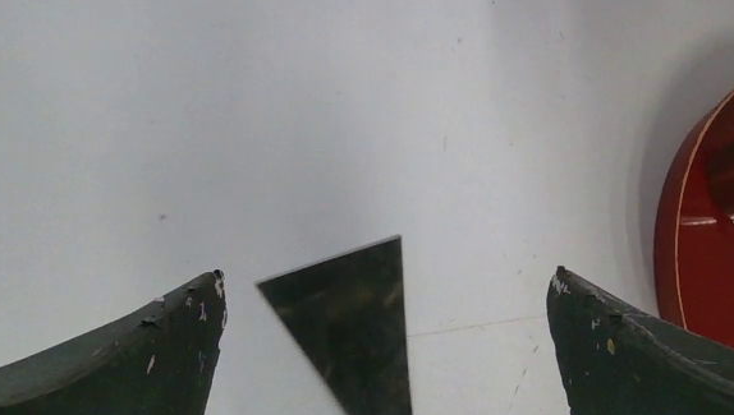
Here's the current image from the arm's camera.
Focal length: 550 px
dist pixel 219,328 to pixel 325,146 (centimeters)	17.3
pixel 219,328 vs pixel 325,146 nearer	pixel 219,328
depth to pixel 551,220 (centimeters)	33.8
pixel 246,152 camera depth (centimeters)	29.3
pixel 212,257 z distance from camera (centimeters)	28.2
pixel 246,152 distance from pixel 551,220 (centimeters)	18.8
